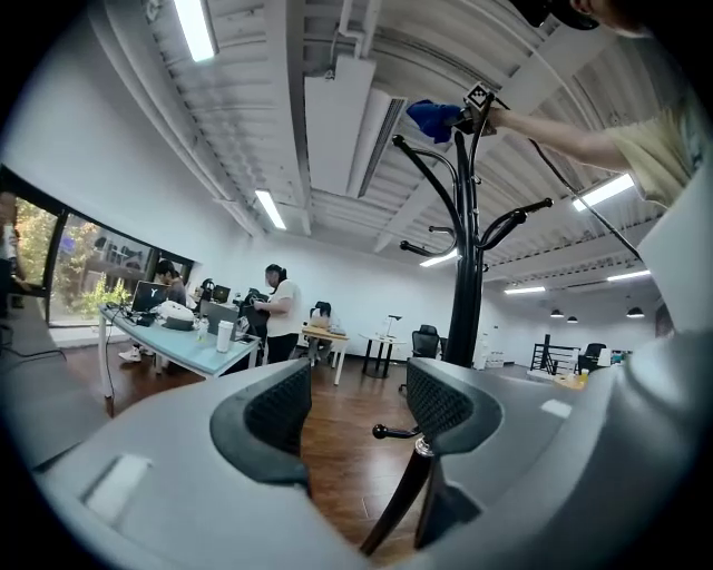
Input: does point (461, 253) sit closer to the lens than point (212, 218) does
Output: yes
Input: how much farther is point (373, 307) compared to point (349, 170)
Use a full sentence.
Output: From the viewpoint, point (373, 307) is farther than point (349, 170) by approximately 2.10 meters.
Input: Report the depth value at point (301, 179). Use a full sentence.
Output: Relative to the camera, point (301, 179) sits at a depth of 2.00 meters.
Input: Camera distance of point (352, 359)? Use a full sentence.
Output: Point (352, 359) has a depth from the camera of 3.69 meters.
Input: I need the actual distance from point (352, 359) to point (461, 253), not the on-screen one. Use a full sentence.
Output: The real-world distance between point (352, 359) and point (461, 253) is approximately 3.91 meters.
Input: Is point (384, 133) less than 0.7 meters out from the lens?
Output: no
